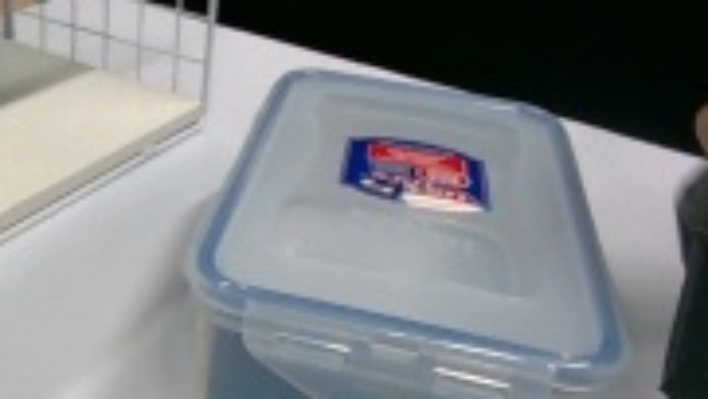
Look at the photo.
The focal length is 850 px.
- proximity winner pixel <541, 170> vs pixel <1, 107>: Pixel <541, 170>.
- pixel <670, 166> depth value: 54.8cm.
- depth of pixel <635, 291>: 41.0cm.
- pixel <197, 166> distance from lens: 44.7cm.
- lens-to-pixel <111, 381> distance: 29.0cm.
- range pixel <197, 166> to pixel <377, 193>: 17.1cm.
